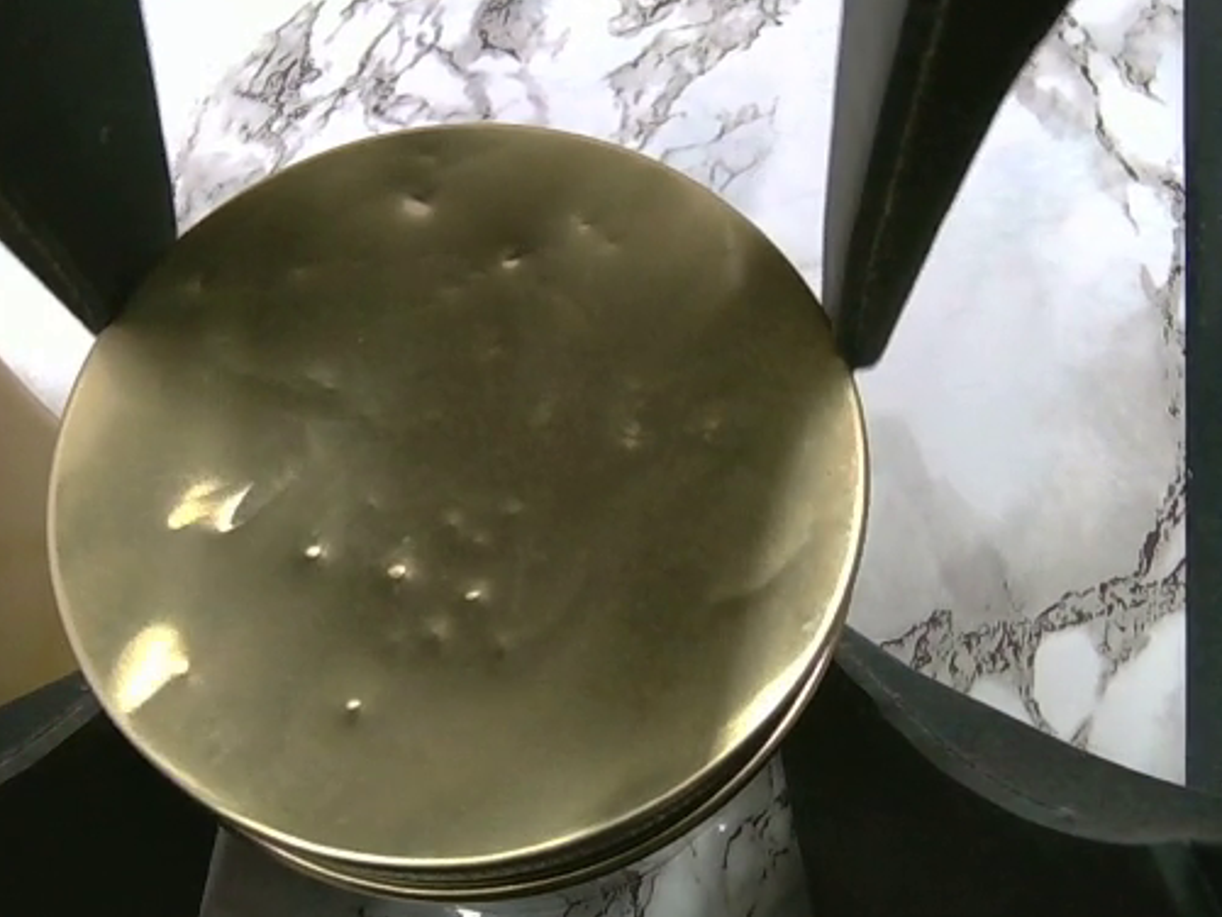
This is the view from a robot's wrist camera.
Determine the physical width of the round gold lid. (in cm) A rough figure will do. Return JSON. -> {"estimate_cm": 8}
